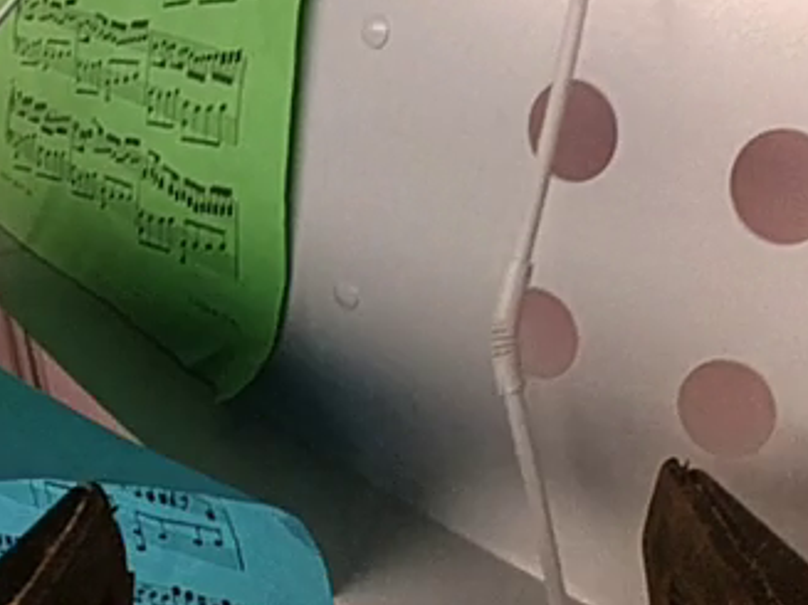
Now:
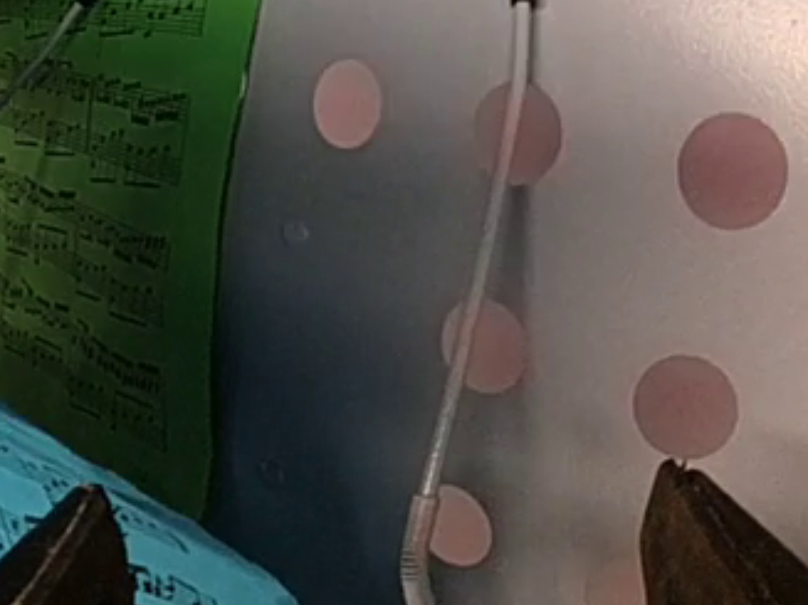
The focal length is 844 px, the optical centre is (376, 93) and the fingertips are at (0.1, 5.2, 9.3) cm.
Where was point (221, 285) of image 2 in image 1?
[298, 96]
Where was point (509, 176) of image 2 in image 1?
out of view
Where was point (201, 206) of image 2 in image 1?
[278, 16]
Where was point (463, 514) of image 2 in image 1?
[549, 316]
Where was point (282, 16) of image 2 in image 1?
out of view
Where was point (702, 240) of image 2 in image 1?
[798, 8]
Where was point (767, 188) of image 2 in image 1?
out of view
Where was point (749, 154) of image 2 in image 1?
out of view
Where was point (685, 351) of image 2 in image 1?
[787, 125]
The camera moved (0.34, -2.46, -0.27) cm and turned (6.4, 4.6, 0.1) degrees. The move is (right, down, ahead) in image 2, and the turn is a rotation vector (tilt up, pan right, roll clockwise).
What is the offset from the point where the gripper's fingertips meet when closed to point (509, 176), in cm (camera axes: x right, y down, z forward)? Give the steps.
Match in image 1: out of view, so can't triangulate
Depth by eye: about 15.7 cm
Right of the camera = (x - centre x) * depth / focal length = (509 - 376) * 15.7 / 844 = 2.5 cm
Down from the camera = (y - centre y) * depth / focal length = (176 - 93) * 15.7 / 844 = 1.5 cm
Offset = (right, down, depth) - fingertips = (2.5, 1.5, 15.7) - (0.1, 5.2, 9.3) = (2.4, -3.7, 6.4) cm
Between the fingers? no
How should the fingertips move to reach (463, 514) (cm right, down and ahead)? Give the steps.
Match in image 1: (549, 316)
Lens distortion: too large to triangulate
Depth by eye: about 15.8 cm
Right of the camera: about 1.8 cm
Down from the camera: about 8.7 cm
Offset = (right, down, depth) - fingertips = (1.8, 8.7, 15.8) - (0.1, 5.2, 9.3) = (1.7, 3.5, 6.5) cm
Between the fingers? no
